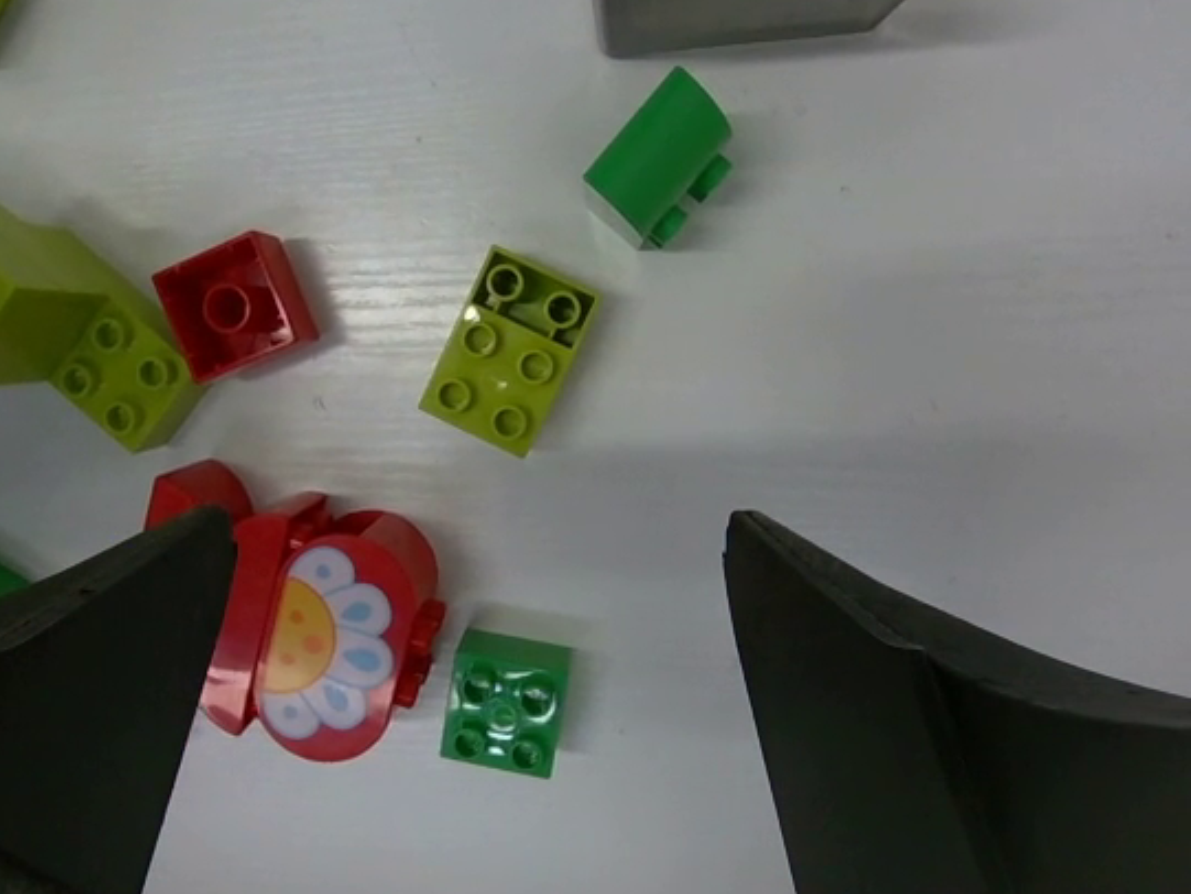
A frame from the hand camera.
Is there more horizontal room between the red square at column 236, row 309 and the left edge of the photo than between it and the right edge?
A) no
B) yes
A)
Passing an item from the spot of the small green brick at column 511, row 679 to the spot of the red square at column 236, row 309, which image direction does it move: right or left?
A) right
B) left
B)
